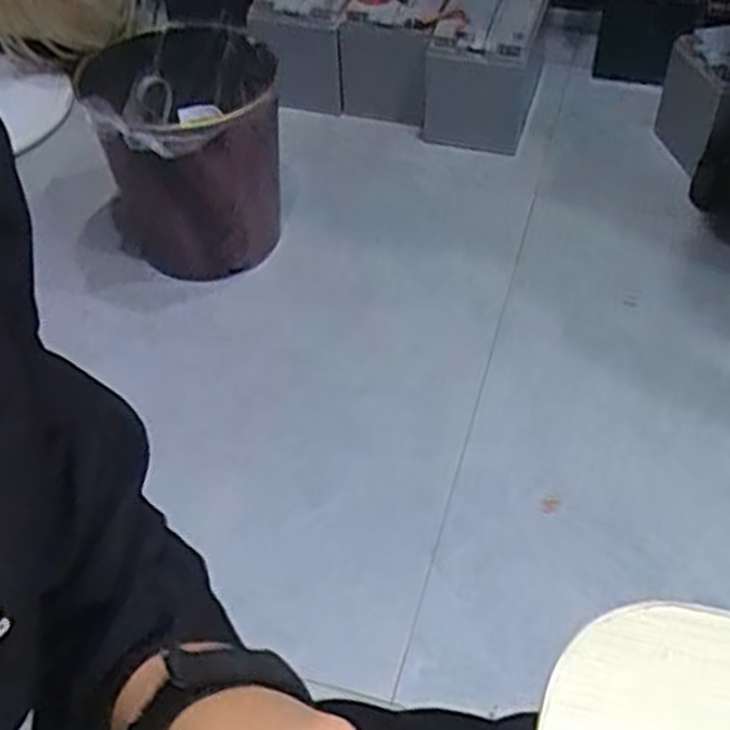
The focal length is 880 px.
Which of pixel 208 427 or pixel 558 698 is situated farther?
pixel 208 427

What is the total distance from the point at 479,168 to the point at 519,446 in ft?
1.76

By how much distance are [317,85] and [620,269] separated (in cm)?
60.3

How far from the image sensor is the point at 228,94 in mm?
1183

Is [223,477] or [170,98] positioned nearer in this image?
[223,477]

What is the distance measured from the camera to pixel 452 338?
1.12m

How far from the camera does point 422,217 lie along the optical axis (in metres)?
1.30

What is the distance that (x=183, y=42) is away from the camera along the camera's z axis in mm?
1224

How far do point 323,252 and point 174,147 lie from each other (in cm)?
33.1

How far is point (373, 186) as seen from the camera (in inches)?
52.97

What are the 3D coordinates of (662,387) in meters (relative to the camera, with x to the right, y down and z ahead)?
(0.351, 0.026, 1.026)

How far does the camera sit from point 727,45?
1258mm

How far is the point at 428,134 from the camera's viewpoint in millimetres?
1401

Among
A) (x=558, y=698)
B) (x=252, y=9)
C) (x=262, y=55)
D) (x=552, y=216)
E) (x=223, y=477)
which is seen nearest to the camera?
(x=558, y=698)

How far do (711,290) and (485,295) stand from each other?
294 mm

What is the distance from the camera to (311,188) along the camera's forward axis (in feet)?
4.41

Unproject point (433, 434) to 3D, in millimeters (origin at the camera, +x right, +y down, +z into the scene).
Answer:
(75, 77, 969)

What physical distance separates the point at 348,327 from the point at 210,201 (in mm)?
237

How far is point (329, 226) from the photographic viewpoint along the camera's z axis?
4.301 ft

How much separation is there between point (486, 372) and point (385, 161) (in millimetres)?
479

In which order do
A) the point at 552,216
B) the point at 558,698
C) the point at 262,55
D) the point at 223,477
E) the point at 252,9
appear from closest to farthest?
1. the point at 558,698
2. the point at 223,477
3. the point at 262,55
4. the point at 552,216
5. the point at 252,9

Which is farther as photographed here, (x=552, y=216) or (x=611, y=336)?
(x=552, y=216)

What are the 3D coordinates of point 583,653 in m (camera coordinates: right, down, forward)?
(0.076, 0.100, 0.306)
